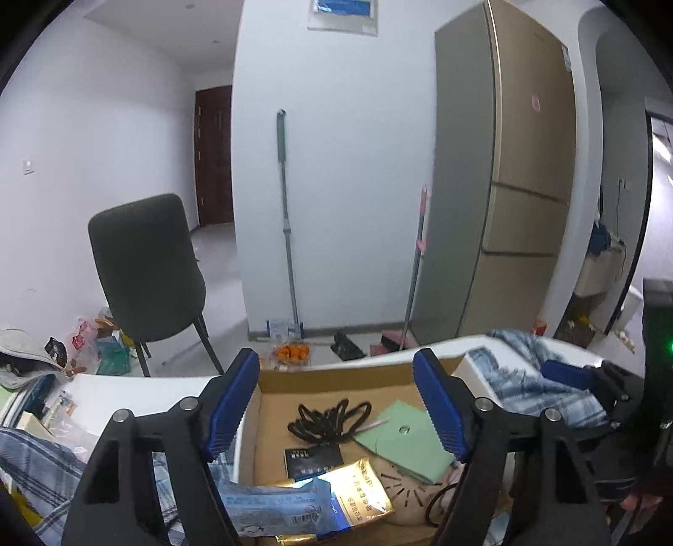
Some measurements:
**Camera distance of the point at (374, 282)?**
4.5 feet

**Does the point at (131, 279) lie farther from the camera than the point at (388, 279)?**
no

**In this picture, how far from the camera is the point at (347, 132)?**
3.3 feet

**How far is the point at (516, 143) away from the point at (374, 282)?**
3.2 feet

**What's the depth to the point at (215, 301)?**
6.0 feet

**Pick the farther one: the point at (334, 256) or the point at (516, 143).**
the point at (334, 256)

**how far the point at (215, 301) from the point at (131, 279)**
3.9 feet

